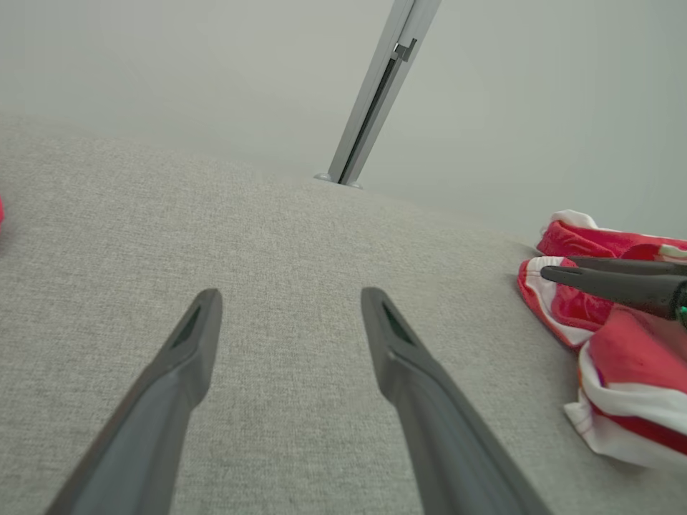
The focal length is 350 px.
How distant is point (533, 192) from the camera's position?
83.5 cm

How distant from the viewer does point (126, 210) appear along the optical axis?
20.9cm

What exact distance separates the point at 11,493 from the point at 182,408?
0.262 feet

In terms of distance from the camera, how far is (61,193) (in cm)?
20.0

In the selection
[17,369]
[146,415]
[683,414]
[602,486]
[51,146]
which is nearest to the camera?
[146,415]

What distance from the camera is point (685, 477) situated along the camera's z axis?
0.21 meters

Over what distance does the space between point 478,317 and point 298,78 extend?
0.50 metres

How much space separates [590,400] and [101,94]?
0.71 m

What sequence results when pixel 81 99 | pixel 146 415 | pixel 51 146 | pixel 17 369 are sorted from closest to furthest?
pixel 146 415, pixel 17 369, pixel 51 146, pixel 81 99

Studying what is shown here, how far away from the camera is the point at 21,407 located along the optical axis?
107 millimetres

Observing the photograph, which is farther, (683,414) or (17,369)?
(683,414)

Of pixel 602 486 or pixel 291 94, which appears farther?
pixel 291 94

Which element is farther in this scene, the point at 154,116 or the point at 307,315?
the point at 154,116

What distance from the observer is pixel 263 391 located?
14.8 centimetres

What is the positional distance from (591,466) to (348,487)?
0.15 meters

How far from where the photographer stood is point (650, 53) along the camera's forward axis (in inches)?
27.31

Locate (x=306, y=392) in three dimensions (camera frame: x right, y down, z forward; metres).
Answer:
(-0.017, 0.062, 0.156)

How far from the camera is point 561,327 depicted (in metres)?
0.27

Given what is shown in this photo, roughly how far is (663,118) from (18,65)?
1192mm

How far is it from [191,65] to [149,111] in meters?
0.11

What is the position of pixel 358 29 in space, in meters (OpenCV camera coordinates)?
(0.024, -0.359, 0.570)

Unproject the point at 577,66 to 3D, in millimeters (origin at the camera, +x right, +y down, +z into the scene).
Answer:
(418, -343, 681)

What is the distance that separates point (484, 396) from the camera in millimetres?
201
